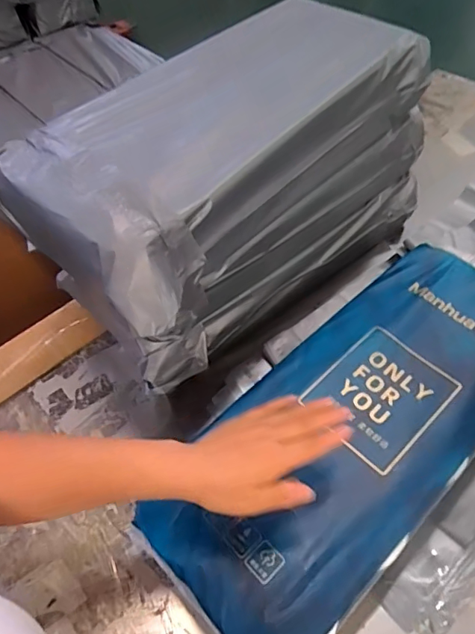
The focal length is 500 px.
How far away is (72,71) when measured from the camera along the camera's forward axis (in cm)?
142.6

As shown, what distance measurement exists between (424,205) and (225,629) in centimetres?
83.9

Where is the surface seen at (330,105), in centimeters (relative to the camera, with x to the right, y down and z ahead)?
(10.9, -24.7, 58.0)

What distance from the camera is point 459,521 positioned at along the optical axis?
57.5cm

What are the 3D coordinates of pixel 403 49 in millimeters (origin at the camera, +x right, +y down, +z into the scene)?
(219, -352, 653)

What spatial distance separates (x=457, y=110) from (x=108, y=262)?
0.998m

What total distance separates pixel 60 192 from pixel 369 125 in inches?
16.51

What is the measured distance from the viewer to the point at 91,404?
2.308 ft

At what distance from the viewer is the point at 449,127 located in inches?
42.42

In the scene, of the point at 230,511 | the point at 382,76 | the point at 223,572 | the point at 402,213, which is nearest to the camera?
the point at 230,511

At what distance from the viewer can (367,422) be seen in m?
0.546

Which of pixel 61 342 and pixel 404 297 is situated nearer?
pixel 404 297

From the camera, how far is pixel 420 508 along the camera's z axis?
0.494 metres

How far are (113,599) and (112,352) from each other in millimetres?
340

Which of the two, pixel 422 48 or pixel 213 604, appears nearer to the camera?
pixel 213 604

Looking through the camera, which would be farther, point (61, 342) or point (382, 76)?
point (61, 342)

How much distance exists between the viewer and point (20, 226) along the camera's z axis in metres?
0.565

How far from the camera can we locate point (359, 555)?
1.541 feet

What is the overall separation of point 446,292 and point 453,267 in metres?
0.049

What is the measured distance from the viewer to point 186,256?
1.618 feet

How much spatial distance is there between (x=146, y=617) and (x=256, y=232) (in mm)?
449

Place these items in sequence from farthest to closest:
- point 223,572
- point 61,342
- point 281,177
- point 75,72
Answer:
1. point 75,72
2. point 61,342
3. point 281,177
4. point 223,572

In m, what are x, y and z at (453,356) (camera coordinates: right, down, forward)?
(0.260, 0.048, 0.596)
